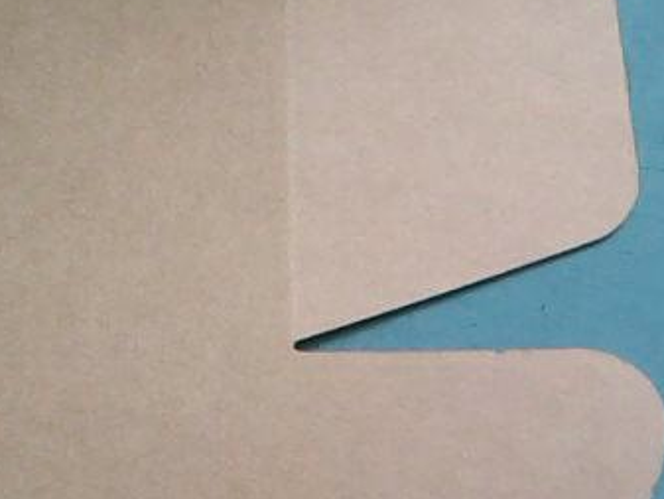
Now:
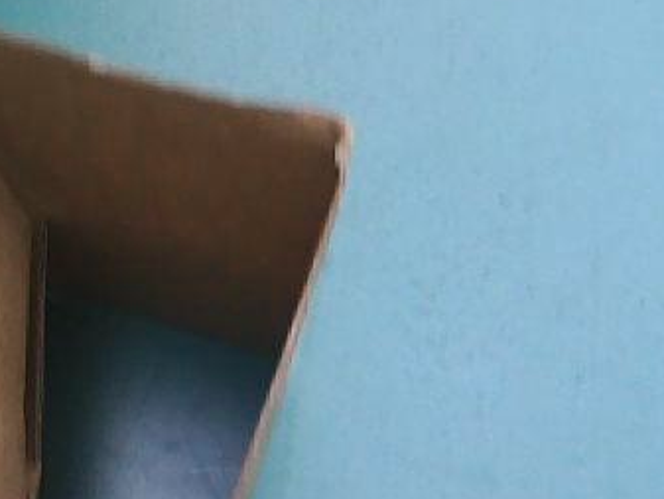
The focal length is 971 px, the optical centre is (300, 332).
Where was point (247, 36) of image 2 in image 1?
out of view
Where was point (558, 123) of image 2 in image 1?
out of view
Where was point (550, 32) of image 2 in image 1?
out of view
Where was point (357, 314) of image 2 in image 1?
out of view
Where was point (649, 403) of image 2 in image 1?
out of view
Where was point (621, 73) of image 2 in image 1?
out of view
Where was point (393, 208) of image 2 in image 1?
out of view
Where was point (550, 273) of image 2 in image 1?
out of view
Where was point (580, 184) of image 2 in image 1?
out of view
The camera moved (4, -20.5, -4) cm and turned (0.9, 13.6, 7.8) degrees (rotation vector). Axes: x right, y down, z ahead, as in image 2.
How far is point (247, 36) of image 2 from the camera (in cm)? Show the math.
In image 1: out of view, so can't triangulate
Depth ≈ 41.9 cm
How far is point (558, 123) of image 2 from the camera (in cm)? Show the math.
In image 1: out of view, so can't triangulate
Depth ≈ 42.1 cm
